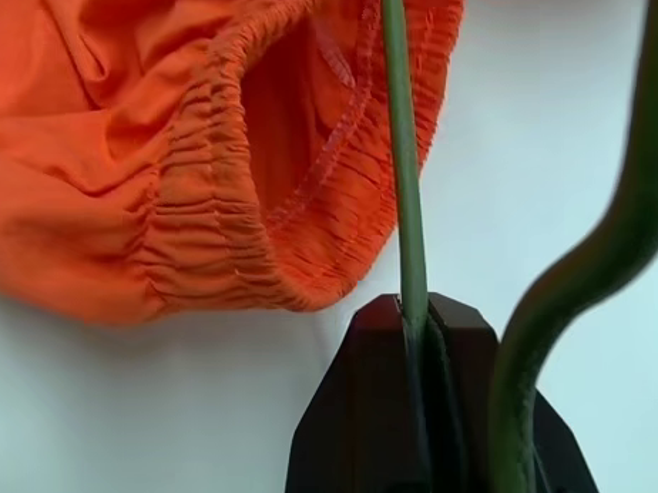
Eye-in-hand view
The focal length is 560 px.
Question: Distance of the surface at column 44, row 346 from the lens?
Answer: roughly 12.2 cm

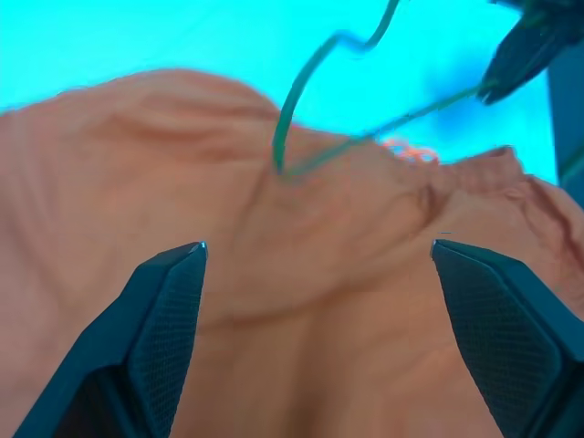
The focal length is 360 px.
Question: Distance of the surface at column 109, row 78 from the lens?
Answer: roughly 29.9 cm

